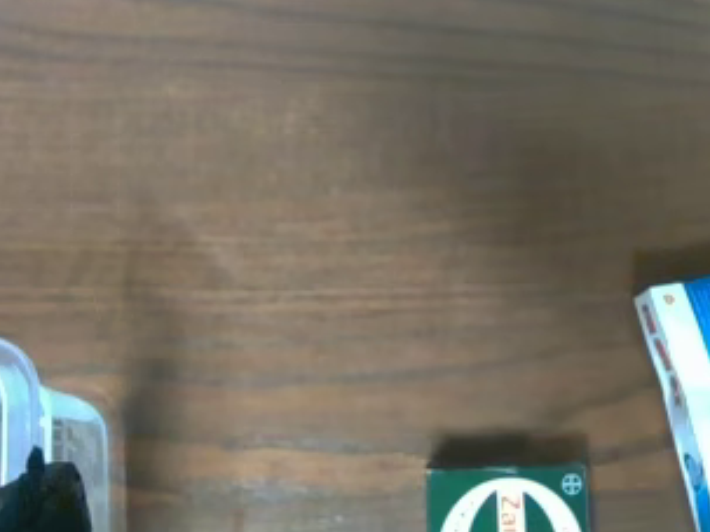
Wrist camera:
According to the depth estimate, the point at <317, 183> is 35.2 cm from the camera.
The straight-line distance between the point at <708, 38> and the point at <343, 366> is 24.5 cm.
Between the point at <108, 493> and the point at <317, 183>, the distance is 15.5 cm.
